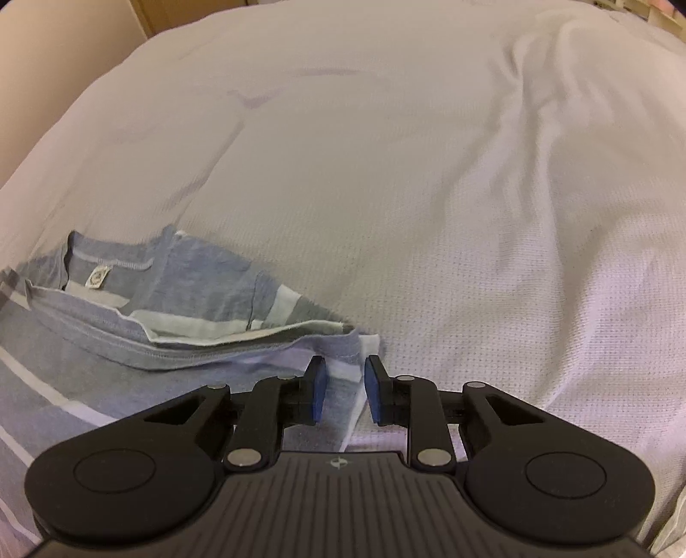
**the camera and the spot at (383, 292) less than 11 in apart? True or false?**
true

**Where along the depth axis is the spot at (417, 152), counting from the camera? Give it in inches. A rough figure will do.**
approx. 9 in

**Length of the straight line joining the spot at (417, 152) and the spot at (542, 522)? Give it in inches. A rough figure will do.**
approx. 10 in

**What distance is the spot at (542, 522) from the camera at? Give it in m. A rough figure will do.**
approx. 0.04 m

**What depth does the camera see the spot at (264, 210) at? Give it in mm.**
approx. 223 mm

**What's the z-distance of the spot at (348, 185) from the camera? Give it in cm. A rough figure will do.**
approx. 22 cm

